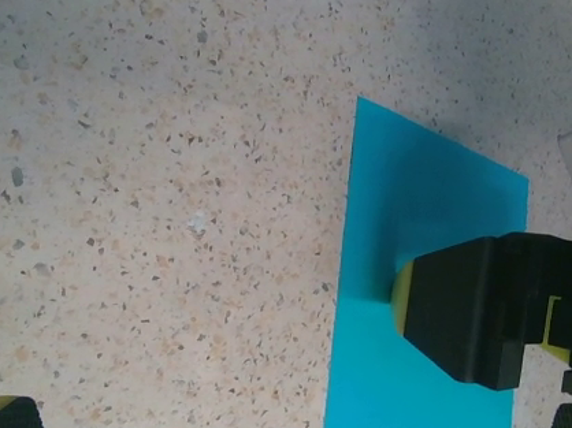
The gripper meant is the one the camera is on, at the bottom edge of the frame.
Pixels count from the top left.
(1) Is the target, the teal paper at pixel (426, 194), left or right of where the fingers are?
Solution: right
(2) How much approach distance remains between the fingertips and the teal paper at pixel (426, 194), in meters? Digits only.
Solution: 0.206
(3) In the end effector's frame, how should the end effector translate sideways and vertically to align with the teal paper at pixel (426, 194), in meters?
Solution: right by 0.072 / down by 0.045
